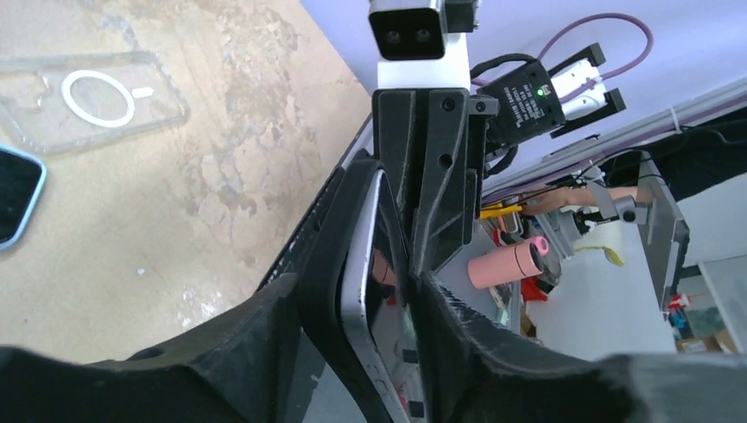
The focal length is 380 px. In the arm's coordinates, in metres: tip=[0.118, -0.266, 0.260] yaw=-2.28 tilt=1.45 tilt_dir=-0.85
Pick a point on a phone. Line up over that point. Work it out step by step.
Phone: pixel (22, 167)
Where the gripper would land: (129, 362)
Gap right in the image ≈ -0.114 m
Gap up in the image ≈ 0.117 m
Image right, in the arm's axes = (cos(yaw), sin(yaw)) = (cos(-2.28), sin(-2.28)) = (-0.651, -0.759)
Image up, in the arm's axes = (-sin(yaw), cos(yaw)) = (0.759, -0.651)
Move = gap right * image right + gap up * image up = -0.114 * (-0.651, -0.759) + 0.117 * (0.759, -0.651) = (0.163, 0.010) m
Target = tip + move = (0.118, -0.266) + (0.163, 0.010) = (0.281, -0.256) m
Distance to move = sqrt(0.163^2 + 0.010^2) = 0.163 m
Already lined up (within 0.02 m)? 0.163 >= 0.02, so no
